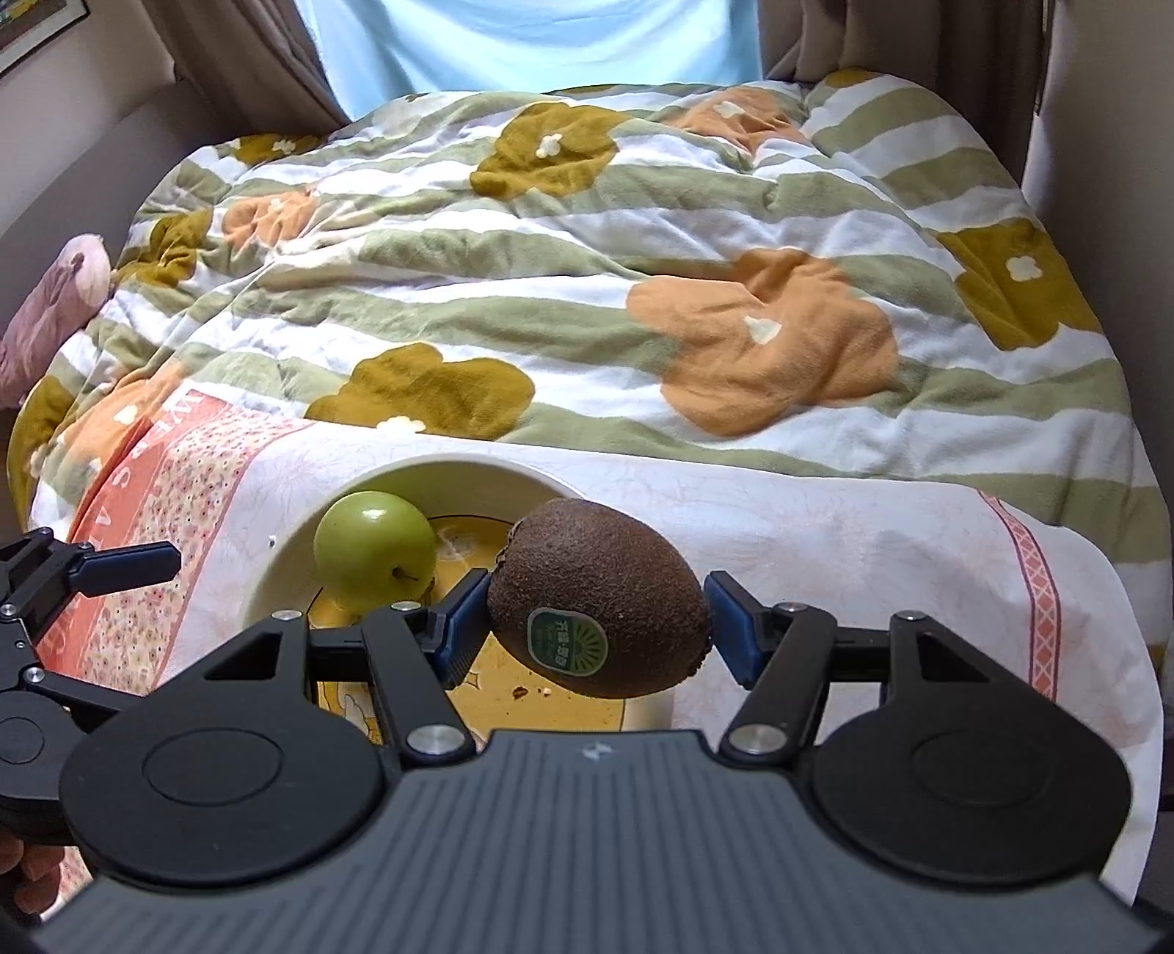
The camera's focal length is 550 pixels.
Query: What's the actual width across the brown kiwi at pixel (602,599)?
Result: 5 cm.
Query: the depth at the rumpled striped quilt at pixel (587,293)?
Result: 58 cm.
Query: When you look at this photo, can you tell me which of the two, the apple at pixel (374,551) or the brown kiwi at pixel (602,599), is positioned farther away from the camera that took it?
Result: The apple.
